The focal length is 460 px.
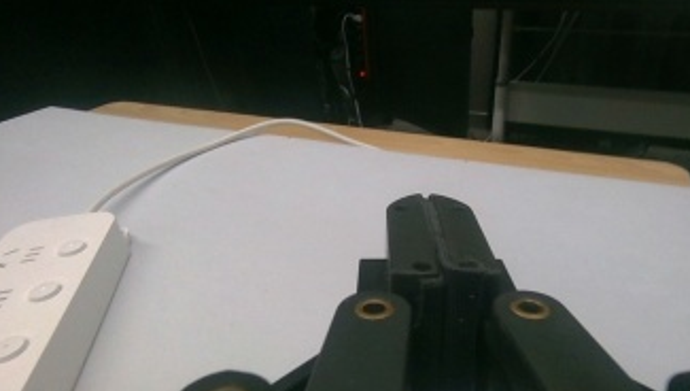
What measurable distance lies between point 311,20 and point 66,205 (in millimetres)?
1497

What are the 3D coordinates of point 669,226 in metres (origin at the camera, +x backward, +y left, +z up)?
(-0.328, -0.243, -0.023)

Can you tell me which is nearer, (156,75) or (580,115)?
(156,75)

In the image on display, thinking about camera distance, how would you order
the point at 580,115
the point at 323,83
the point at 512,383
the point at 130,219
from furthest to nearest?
the point at 323,83
the point at 580,115
the point at 130,219
the point at 512,383

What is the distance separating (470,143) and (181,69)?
1.35 meters

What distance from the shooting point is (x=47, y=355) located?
0.22 metres

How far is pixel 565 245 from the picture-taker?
0.32 m

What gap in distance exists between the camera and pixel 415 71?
2.17 m

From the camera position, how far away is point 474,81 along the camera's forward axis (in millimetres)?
1989

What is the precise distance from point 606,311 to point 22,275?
34.0 cm

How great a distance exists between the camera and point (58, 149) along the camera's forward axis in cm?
54.5

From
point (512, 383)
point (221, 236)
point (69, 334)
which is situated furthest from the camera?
point (221, 236)

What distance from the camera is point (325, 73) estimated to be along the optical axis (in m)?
1.97

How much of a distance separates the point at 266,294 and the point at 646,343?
21.9 centimetres

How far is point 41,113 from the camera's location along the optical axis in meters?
0.69

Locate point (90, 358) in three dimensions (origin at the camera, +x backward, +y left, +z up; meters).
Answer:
(-0.256, 0.137, -0.088)

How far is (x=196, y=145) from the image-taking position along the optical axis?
524 mm

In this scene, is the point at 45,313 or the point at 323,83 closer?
the point at 45,313

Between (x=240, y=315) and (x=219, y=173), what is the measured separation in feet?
0.69

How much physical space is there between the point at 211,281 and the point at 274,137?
260 millimetres

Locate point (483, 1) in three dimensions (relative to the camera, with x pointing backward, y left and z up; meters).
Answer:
(-1.050, -0.319, 0.448)

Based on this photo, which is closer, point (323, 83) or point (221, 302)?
point (221, 302)

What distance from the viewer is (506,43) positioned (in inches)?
64.41
